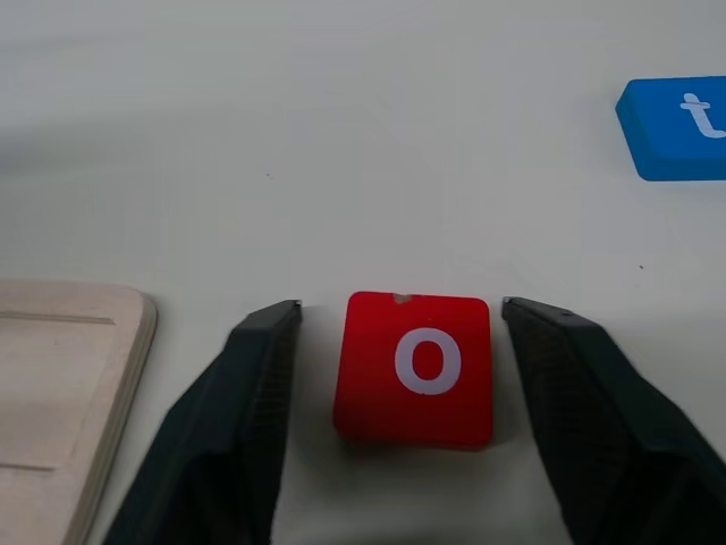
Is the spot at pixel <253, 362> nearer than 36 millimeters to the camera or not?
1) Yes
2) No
2
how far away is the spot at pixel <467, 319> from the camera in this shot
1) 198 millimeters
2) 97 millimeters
2
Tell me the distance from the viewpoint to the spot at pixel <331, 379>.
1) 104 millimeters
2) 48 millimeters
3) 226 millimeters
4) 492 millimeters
1
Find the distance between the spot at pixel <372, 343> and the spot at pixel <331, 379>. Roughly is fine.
16 millimeters
